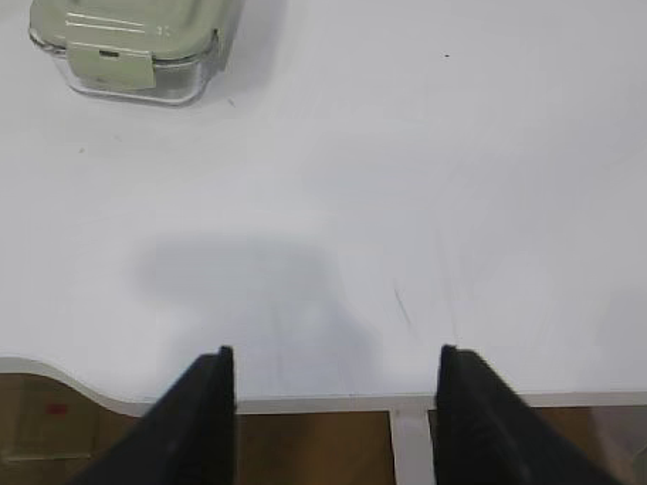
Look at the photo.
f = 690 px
The z-distance from the camera to the point at (339, 111) is 0.445 meters.
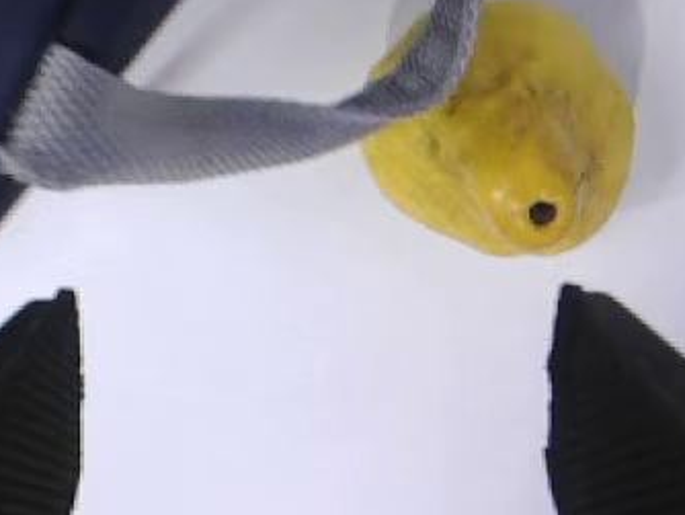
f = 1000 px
The z-distance from the camera to the point at (320, 269) is 0.342 meters.
